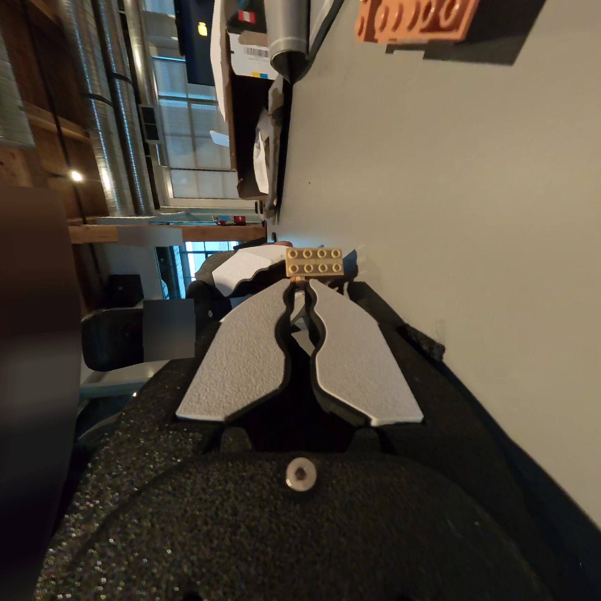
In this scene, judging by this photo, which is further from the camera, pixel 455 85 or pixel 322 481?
pixel 455 85

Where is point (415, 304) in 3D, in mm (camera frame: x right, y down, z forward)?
(44, 1, 96)

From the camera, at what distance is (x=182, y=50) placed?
478.6 centimetres

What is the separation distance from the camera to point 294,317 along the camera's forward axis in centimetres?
17.3

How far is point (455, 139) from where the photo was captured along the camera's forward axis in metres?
0.074

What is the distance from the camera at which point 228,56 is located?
333 millimetres

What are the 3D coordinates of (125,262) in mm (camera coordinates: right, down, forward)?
(-2929, -635, 4210)

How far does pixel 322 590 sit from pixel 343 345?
5.7cm

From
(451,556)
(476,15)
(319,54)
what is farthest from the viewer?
(319,54)

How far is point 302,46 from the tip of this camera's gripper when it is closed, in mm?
199

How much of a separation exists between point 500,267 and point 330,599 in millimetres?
74

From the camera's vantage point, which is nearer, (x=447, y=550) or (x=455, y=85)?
(x=447, y=550)

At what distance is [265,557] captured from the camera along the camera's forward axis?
0.040 metres

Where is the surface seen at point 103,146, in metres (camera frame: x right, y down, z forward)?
(-2.981, -2.326, 3.821)

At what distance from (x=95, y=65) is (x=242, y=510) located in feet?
18.577

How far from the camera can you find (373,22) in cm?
9.3

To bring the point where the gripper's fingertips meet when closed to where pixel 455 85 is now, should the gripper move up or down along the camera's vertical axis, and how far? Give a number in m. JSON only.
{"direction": "up", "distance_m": 0.053}

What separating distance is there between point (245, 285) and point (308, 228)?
101 millimetres

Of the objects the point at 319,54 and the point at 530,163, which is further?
the point at 319,54

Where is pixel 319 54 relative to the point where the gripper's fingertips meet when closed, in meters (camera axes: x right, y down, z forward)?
(0.015, -0.181, 0.052)

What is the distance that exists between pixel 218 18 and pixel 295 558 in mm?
573

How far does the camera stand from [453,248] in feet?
0.253

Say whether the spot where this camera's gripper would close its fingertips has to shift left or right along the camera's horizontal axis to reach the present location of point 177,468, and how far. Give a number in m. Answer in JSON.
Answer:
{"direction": "left", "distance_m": 0.024}

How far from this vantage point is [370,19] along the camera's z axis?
0.093 metres

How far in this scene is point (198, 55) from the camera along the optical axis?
4856mm

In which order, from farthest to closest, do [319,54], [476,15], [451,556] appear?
[319,54] > [476,15] > [451,556]

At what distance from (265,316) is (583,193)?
3.45 inches
